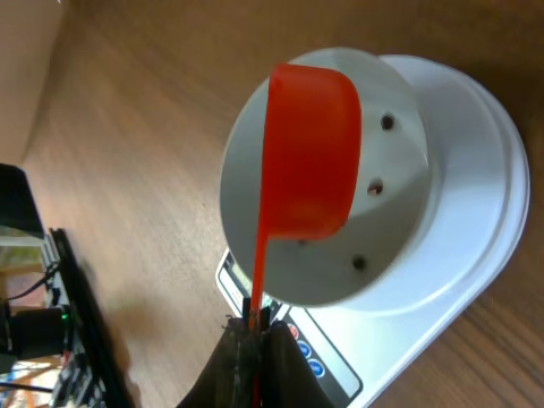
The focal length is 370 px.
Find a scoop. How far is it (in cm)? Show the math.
Position in the image: (311, 141)
Opposite edges: (261, 195), (351, 202)
Apparent span = sqrt((351 - 261)^2 + (202 - 195)^2) = 90 px
Physical span: about 2.6 cm
Depth = focal length * physical span / apparent span = 370 * 2.6 / 90 = 10.7 cm
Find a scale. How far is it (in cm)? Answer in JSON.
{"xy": [370, 288], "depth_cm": 14.2}
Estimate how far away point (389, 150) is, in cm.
18.9
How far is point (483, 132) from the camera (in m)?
0.163
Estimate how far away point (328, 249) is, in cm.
20.5
